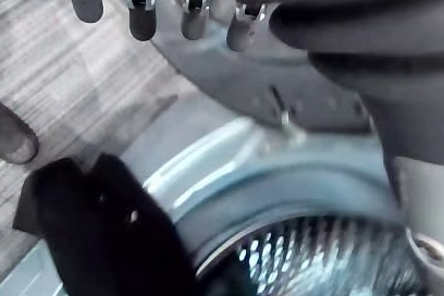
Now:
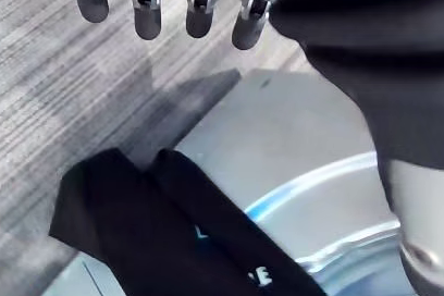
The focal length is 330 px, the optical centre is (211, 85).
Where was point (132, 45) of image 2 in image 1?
[80, 78]
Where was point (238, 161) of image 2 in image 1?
[144, 145]
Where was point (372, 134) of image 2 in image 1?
on the gripper
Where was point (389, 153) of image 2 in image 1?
on the gripper
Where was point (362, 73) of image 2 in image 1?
on the gripper
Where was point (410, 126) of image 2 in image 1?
on the gripper
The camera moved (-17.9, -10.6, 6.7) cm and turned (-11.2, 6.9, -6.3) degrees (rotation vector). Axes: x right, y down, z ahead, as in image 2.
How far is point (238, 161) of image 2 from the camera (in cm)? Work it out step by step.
Match in image 1: (144, 145)
Lens distortion: small
With the camera's turn undone = (144, 145) rotated by (11.2, -6.9, 6.3) degrees = (100, 71)
Parallax in x = 100 − 238 = -138 px
Pixels from centre = 100 − 211 = -111 px
Depth = (focal length × move right − pixels from centre × move ahead) / parallax = (330 × (-17.9) − (-111) × 6.7) / (-138) = (-5907 − (-743.7)) / (-138) = -5163.3 / (-138) = 37.4 cm
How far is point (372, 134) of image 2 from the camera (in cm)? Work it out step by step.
Match in image 1: it moves with the camera, so can't triangulate
Estimated depth ≈ 7.9 cm
